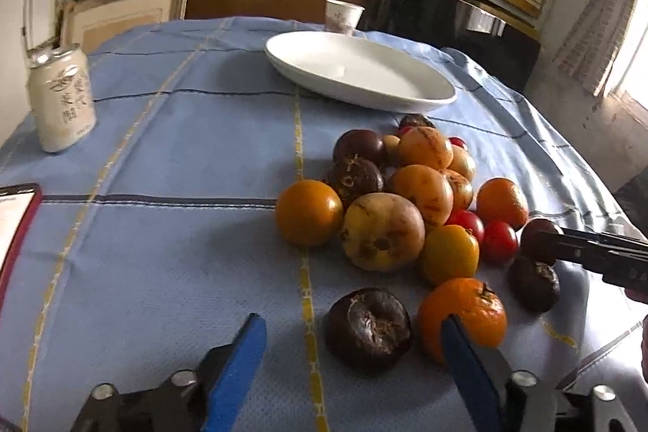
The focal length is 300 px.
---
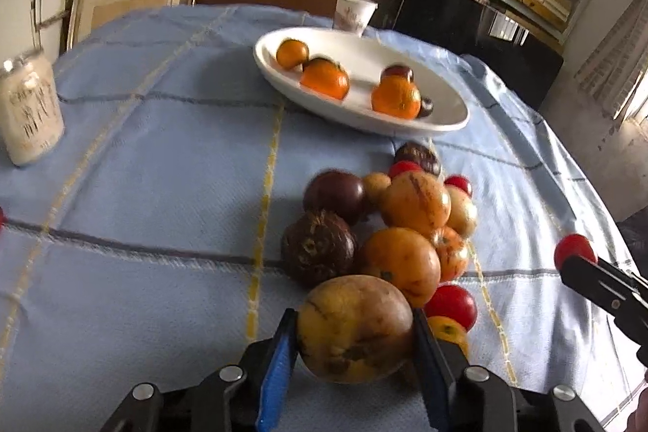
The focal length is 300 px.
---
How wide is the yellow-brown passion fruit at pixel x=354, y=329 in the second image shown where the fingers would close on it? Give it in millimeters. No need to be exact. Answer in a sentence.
From the image, the width of the yellow-brown passion fruit at pixel x=354, y=329 in the second image shown is estimated at 44 mm.
